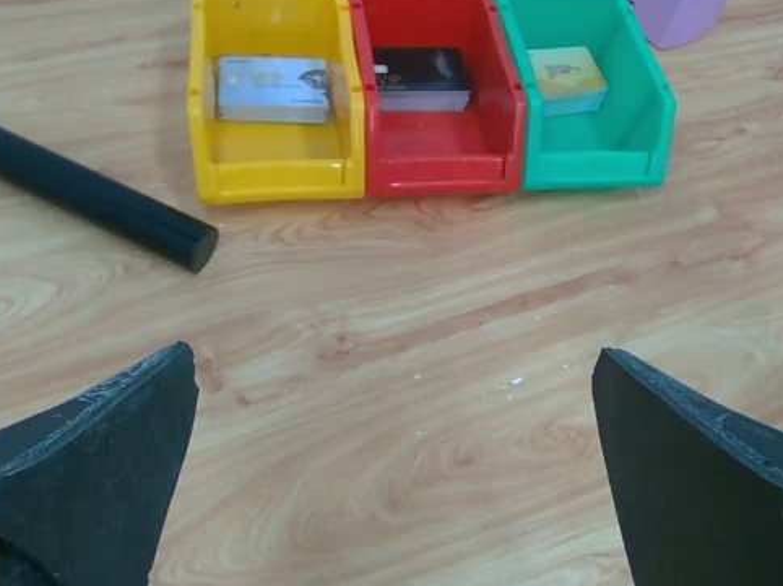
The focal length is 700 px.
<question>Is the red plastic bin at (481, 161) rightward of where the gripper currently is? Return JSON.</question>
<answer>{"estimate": true}</answer>
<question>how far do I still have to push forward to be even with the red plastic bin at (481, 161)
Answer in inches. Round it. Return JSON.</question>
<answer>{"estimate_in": 13}</answer>
